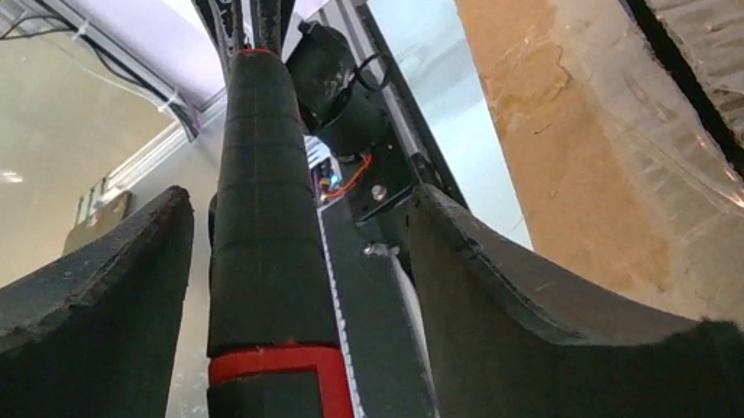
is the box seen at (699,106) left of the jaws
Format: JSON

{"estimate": false}

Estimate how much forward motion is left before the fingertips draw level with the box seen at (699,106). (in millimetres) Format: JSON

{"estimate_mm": 50}

